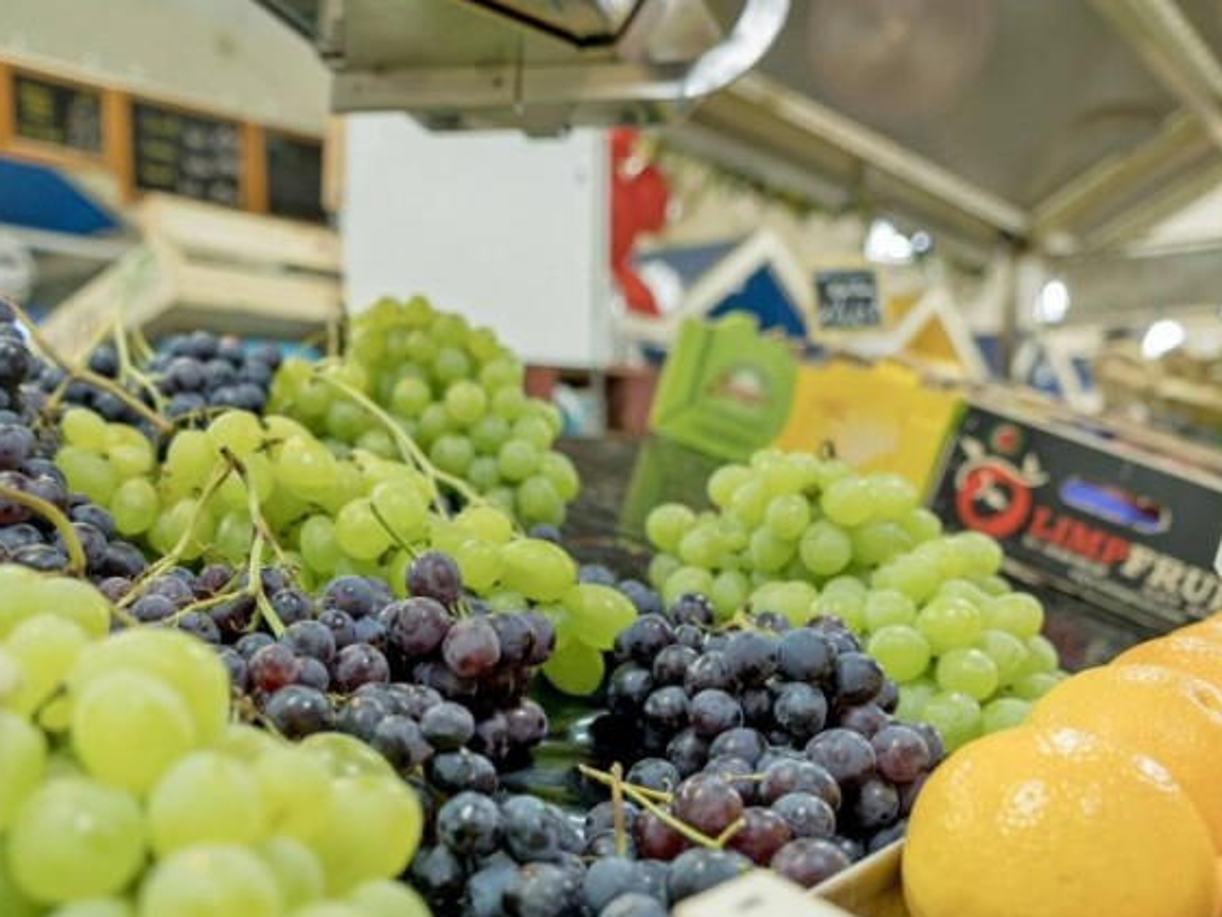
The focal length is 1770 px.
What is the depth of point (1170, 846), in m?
0.423
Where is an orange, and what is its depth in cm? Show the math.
Pixel: (1055, 863)
Edge pixels: (902, 859), (1214, 870)
Size in the image = √((1214 - 902)² + (870 - 859)²) = 312 px
Physical size ≈ 7.5 cm
Depth = focal length · physical size / size in the image = 1770 · 7.5 / 312 = 42.5 cm
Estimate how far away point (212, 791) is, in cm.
34.9
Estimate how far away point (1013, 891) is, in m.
0.420
